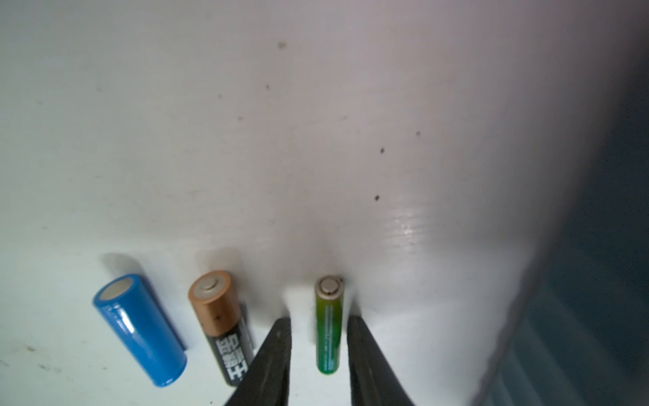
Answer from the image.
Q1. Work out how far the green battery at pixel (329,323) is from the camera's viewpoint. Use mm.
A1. It's roughly 80 mm from the lens.

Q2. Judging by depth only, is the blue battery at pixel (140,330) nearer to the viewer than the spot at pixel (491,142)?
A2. nope

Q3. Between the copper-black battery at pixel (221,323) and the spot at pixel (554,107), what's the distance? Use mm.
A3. The distance is about 111 mm.

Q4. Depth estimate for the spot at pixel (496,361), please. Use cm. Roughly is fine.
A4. Depth: 10 cm.

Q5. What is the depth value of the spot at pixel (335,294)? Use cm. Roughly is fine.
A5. Close to 8 cm.

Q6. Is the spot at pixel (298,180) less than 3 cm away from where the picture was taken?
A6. nope

